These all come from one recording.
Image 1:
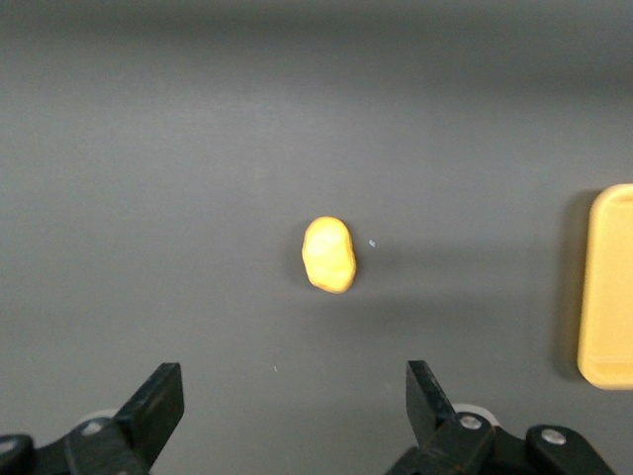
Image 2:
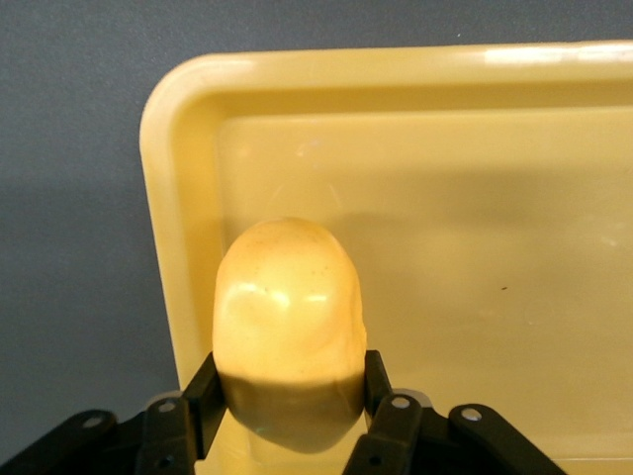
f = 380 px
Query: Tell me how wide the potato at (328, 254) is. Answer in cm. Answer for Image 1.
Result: The span of the potato at (328, 254) from edge to edge is 6.2 centimeters.
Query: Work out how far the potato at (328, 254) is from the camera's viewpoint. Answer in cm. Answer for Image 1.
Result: Measured from the camera, the potato at (328, 254) is 45.5 centimeters away.
